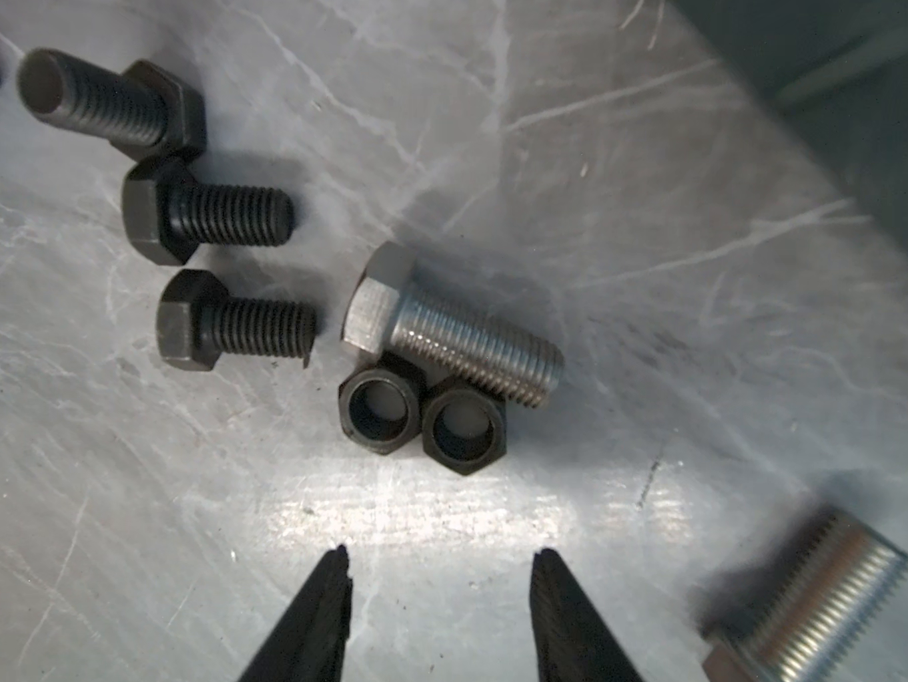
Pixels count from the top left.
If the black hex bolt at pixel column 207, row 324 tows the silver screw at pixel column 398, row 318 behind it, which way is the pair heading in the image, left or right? left
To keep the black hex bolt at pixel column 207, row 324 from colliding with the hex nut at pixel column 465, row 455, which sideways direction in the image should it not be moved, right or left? right
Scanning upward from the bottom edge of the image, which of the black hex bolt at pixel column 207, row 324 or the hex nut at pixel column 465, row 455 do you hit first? the hex nut
